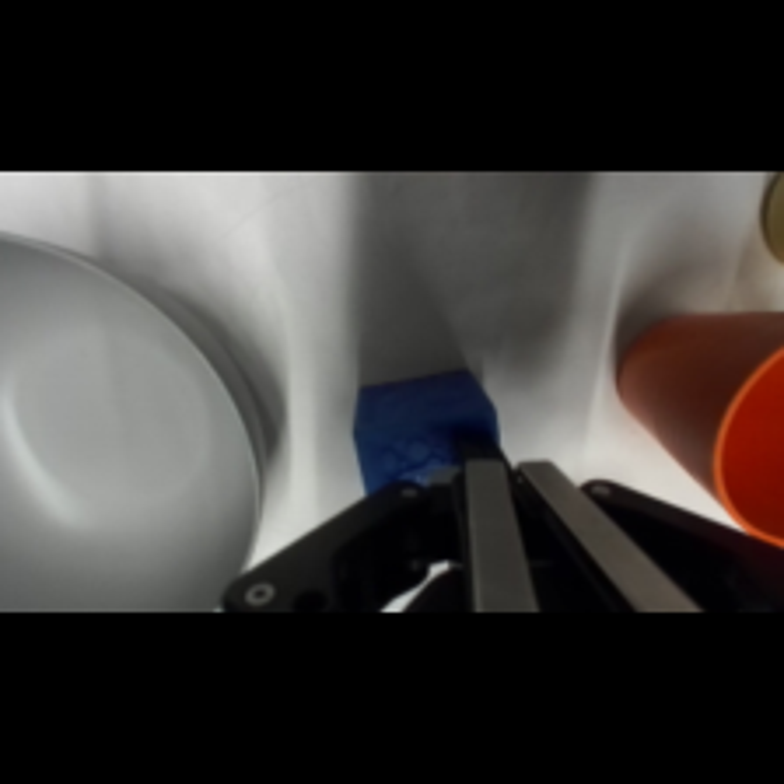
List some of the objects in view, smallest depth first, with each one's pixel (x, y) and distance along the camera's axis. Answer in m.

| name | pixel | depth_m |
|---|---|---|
| orange cup | [708, 390] | 0.144 |
| blue cube | [407, 432] | 0.162 |
| gray bowl | [131, 456] | 0.218 |

